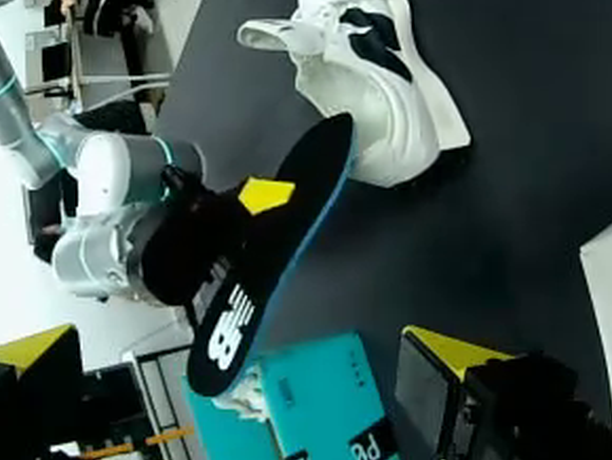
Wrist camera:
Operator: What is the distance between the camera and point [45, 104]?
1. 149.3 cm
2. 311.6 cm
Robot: 2
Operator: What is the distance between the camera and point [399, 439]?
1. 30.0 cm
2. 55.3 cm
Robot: 2
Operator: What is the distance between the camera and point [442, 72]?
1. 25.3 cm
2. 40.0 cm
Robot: 2
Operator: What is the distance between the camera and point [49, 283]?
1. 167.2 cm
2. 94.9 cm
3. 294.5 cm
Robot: 3
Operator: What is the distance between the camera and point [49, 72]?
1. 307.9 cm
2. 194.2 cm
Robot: 1
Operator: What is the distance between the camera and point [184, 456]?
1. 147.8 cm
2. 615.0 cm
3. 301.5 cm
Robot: 3
